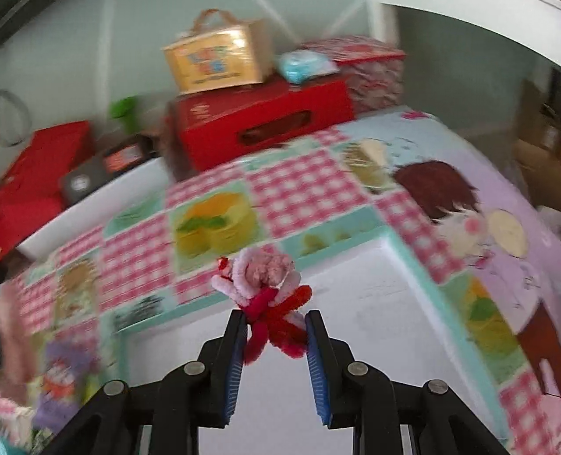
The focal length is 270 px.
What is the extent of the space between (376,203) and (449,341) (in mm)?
174

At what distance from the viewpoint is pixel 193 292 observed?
0.270 m

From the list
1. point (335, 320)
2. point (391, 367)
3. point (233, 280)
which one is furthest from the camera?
point (335, 320)

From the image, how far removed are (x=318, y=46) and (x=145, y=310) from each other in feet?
2.148

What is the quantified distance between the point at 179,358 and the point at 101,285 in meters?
0.175

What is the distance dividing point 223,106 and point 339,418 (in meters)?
0.512

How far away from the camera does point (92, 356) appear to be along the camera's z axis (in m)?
0.237

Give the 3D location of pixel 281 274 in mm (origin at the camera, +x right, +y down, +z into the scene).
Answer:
(0, 19, 110)

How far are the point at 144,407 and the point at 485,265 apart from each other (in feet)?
0.964

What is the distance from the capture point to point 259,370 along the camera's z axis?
0.205 m

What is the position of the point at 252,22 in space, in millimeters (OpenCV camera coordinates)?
(-49, -397, 403)

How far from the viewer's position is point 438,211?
273 mm

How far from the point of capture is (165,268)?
297 millimetres

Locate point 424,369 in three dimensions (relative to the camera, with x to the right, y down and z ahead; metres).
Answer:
(0.120, 0.114, 0.175)

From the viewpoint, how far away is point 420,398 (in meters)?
0.061

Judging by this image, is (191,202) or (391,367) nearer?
(391,367)

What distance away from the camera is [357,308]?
22.4 cm

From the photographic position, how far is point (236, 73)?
47.6cm

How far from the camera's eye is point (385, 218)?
0.285m

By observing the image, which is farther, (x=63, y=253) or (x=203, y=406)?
(x=63, y=253)

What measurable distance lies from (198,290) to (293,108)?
1.203 ft

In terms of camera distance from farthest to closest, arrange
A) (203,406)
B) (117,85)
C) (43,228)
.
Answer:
(117,85), (43,228), (203,406)

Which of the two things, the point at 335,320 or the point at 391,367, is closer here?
the point at 391,367
